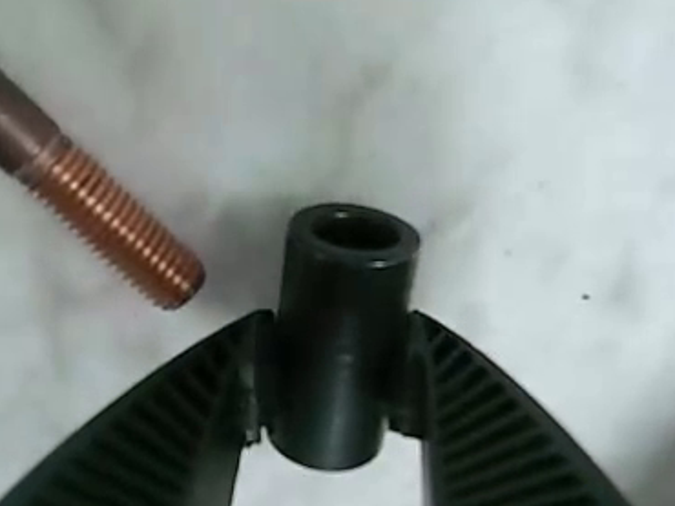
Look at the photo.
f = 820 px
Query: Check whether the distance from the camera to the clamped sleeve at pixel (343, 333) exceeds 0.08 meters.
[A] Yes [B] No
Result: [A] Yes
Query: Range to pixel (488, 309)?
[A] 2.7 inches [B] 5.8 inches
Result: [B] 5.8 inches
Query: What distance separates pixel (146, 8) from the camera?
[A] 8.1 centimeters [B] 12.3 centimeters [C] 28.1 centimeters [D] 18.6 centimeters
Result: [B] 12.3 centimeters
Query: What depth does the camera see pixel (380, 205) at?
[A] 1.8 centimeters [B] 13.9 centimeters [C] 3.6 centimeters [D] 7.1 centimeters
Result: [B] 13.9 centimeters
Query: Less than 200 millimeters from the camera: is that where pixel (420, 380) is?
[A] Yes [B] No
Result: [A] Yes
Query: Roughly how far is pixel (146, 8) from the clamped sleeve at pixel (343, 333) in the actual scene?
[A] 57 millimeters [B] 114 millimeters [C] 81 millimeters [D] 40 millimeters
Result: [A] 57 millimeters
